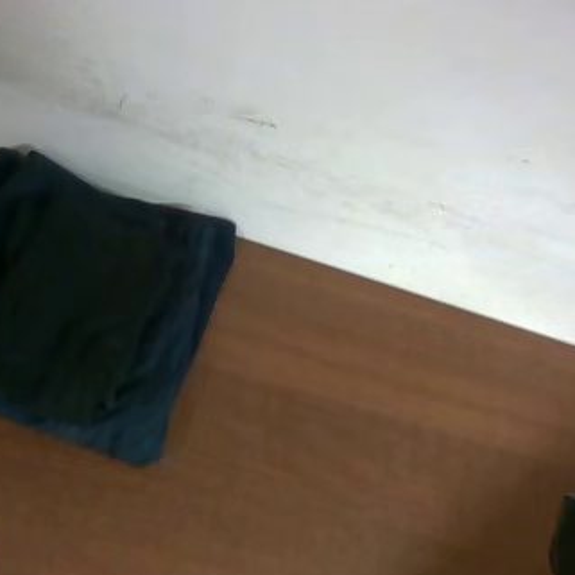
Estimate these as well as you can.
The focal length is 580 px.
Q: Give the straight-line distance between the dark garment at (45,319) and the tool tip.
A: about 44.1 cm
